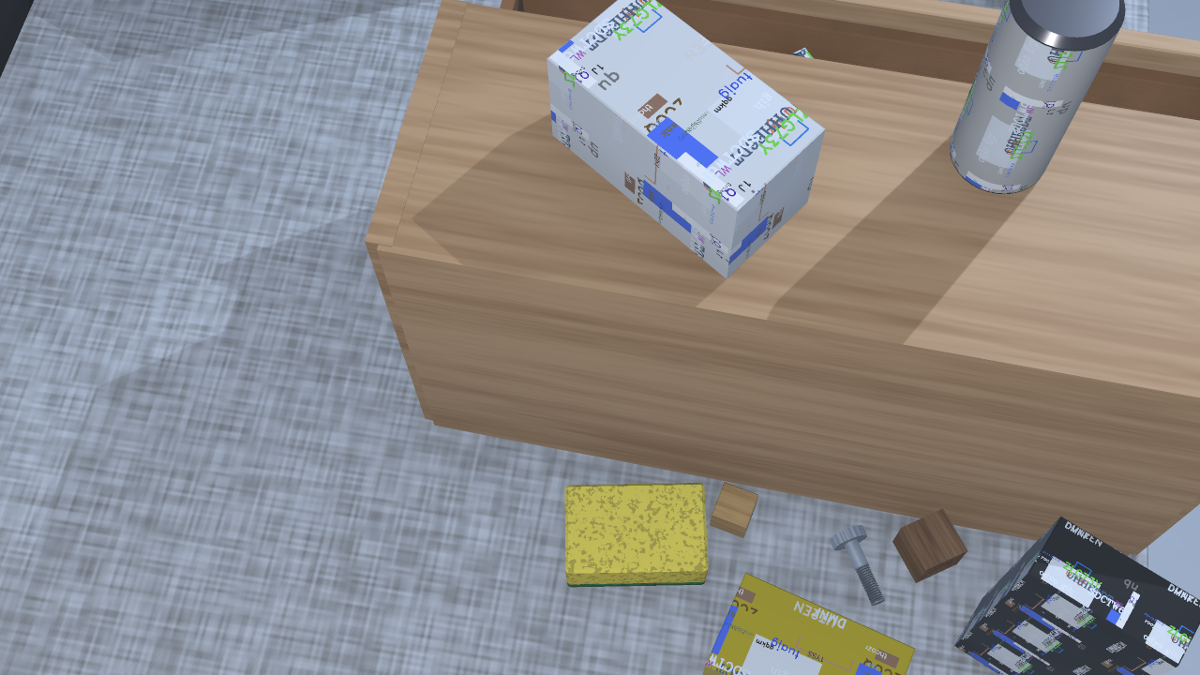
<question>How far do you reckon the sponge seen at (636, 534) is from the can seen at (1030, 88)? [mm]</question>
<answer>386</answer>
<question>How far do you reckon the box seen at (682, 130) is from the bolt seen at (858, 560)? [mm]</question>
<answer>359</answer>
<question>How far do you reckon the spot at (917, 255) is from the spot at (202, 141)? [mm]</question>
<answer>597</answer>
<question>How far do you reckon the spot at (1060, 279) is from the spot at (429, 241)? [mm]</question>
<answer>334</answer>
